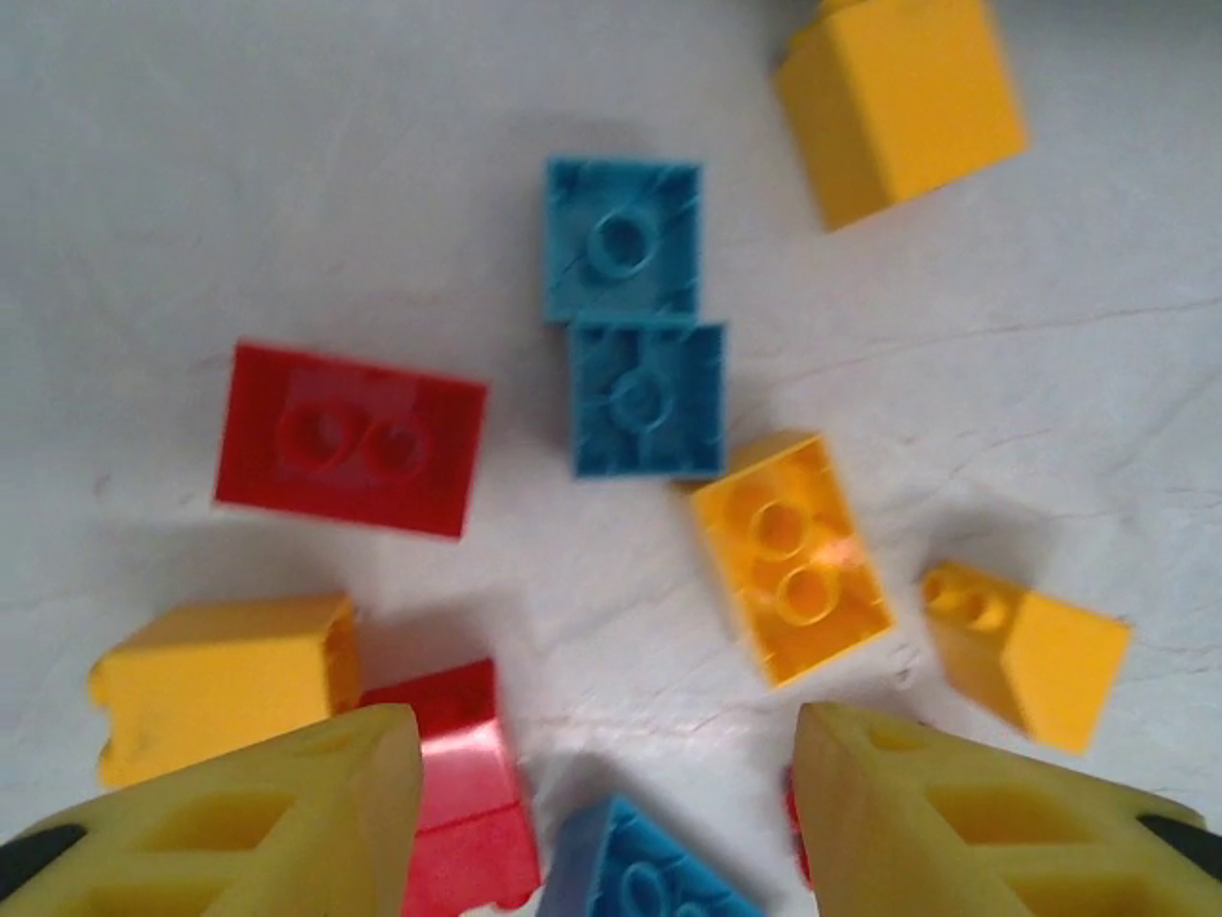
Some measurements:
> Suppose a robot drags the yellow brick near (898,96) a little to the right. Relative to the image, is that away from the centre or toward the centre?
Away from the centre.
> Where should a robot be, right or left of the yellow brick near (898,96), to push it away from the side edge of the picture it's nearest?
Right.
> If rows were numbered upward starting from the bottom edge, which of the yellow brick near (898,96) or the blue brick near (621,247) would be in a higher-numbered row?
The yellow brick.
